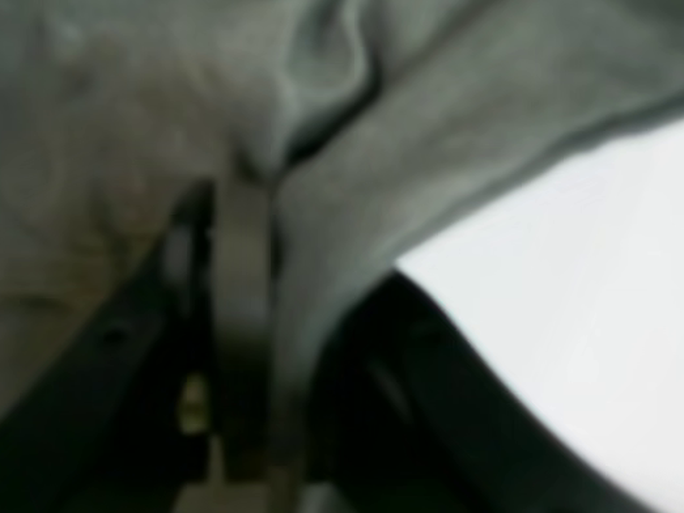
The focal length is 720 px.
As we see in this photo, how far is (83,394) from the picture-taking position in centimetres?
7.2

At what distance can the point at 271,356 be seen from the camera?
96mm

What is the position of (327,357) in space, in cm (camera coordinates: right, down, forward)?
(-0.2, 1.4, 9.6)

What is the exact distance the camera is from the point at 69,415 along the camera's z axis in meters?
0.068

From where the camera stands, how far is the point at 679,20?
0.387 feet

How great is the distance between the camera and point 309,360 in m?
0.096

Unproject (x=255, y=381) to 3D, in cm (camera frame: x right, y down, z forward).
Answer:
(-1.2, 1.7, 9.7)

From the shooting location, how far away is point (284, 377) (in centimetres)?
9.6

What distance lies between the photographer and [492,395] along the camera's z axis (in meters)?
0.076

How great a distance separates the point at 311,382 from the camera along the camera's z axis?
96 millimetres

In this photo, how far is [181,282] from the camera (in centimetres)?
9.4
